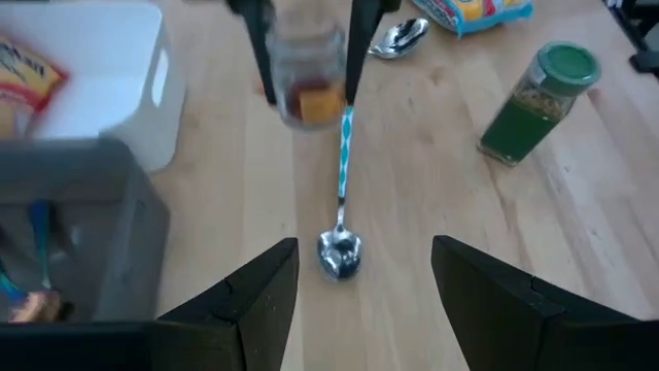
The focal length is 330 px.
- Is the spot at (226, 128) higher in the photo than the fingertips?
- Yes.
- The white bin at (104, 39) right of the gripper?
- No.
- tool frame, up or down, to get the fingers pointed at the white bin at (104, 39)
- Move up.
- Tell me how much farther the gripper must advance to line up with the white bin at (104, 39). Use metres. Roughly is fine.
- Something like 0.25 metres.
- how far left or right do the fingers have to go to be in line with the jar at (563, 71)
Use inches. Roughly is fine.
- Something like 6 inches to the right.
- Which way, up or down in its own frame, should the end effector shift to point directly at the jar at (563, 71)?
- You'd move up.
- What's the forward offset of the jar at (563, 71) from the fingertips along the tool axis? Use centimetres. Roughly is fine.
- 15 centimetres from the fingertips.
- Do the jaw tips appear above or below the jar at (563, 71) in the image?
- In the image, the jaw tips are below the jar at (563, 71).
